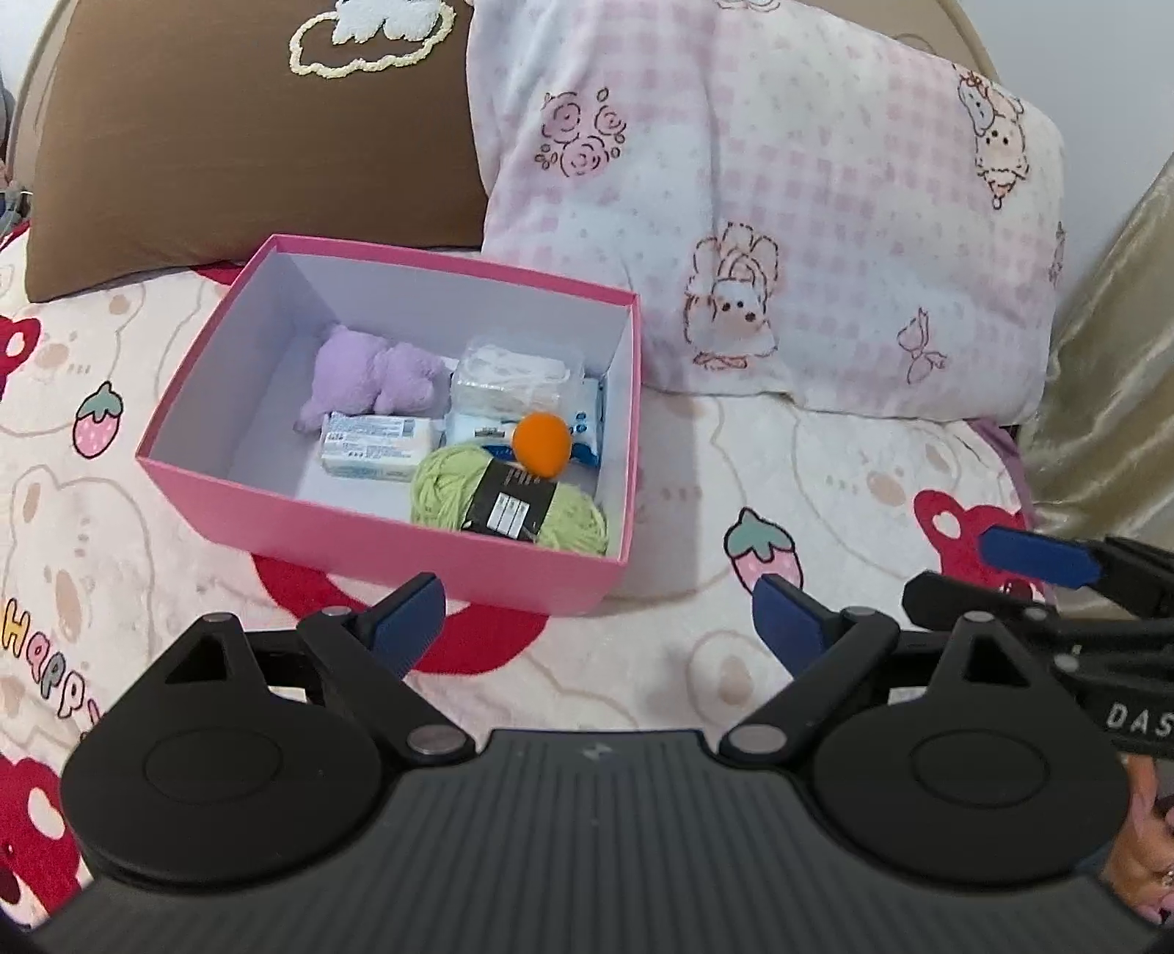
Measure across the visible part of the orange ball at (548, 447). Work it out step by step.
True size ≈ 3.7 cm
Endpoints: (516, 426), (569, 461)
Size in pixels = sqrt((569 - 516)^2 + (461 - 426)^2) = 64 px
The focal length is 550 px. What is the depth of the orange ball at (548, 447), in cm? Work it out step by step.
Depth = focal length * true size / size in pixels = 550 * 3.7 / 64 = 31.8 cm
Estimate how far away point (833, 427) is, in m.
0.444
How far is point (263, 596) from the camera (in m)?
0.267
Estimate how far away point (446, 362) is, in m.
0.388
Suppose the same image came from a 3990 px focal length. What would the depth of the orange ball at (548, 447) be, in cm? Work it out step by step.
Depth = focal length * true size / size in pixels = 3990 * 3.7 / 64 = 230.7 cm
